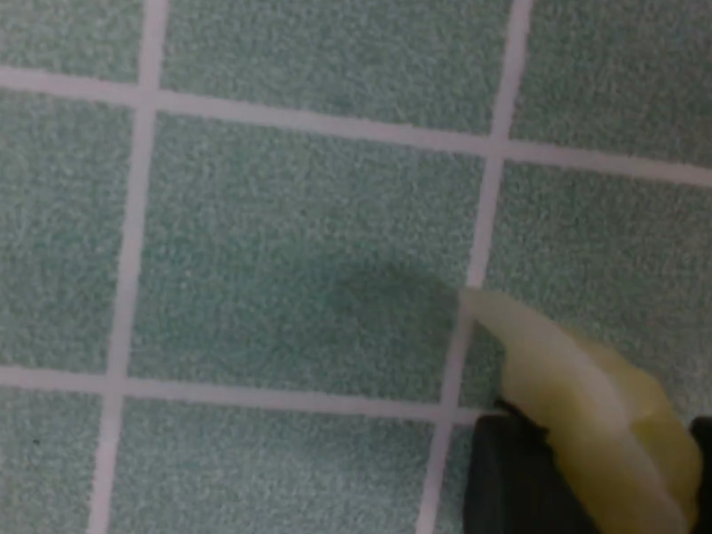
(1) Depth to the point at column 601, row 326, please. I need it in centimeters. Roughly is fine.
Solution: 12 centimetres
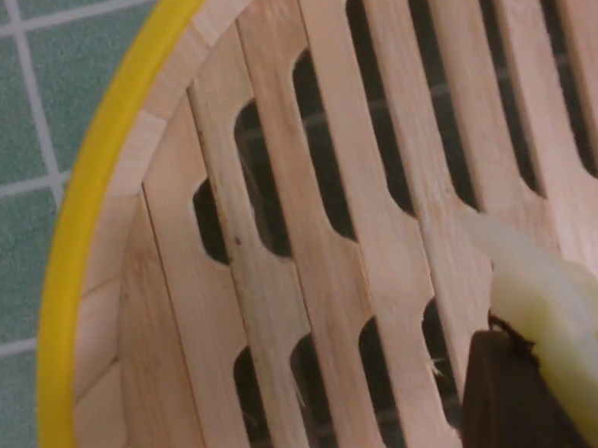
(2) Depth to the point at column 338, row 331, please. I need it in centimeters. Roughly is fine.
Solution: 15 centimetres
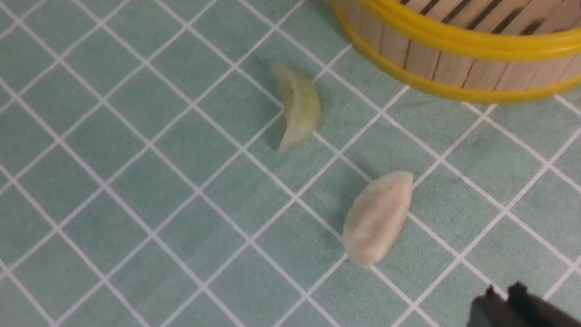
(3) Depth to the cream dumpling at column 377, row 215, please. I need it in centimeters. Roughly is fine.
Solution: 34 centimetres
